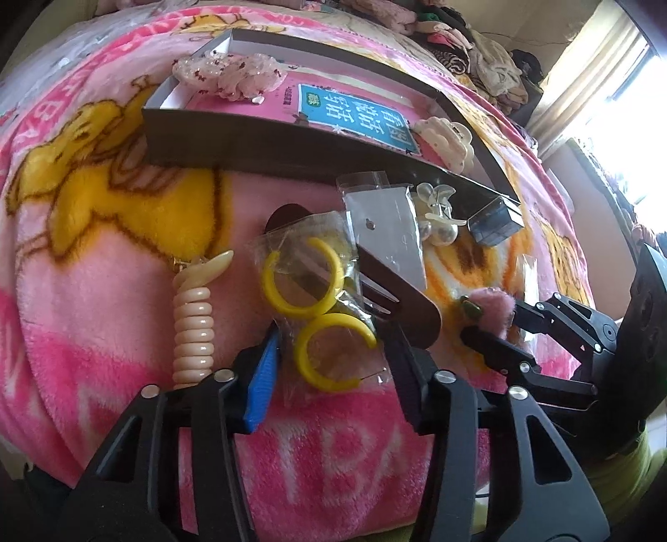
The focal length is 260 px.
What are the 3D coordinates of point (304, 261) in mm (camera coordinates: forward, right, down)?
(109, -12, -2)

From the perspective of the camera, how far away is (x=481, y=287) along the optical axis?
183 mm

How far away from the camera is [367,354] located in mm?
110

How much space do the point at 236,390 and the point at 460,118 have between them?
36.2 cm

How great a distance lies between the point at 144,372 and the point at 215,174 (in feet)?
0.368

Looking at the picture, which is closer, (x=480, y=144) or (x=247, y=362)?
(x=247, y=362)

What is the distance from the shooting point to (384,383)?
0.396 ft

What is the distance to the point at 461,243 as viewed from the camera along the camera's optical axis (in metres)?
0.191

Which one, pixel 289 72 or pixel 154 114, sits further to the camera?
pixel 289 72

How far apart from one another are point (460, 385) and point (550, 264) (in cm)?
30.4

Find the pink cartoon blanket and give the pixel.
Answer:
(104, 259)

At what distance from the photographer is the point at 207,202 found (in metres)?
0.125

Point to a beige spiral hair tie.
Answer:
(194, 329)

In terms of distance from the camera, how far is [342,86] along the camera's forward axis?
248 mm

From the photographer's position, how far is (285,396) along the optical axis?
0.104m

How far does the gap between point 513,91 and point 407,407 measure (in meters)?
2.001

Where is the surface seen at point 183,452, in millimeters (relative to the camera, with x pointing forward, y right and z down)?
(76, -65, 81)

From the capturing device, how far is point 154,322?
0.304ft

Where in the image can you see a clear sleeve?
(388, 234)

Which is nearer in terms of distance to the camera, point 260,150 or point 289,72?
point 260,150
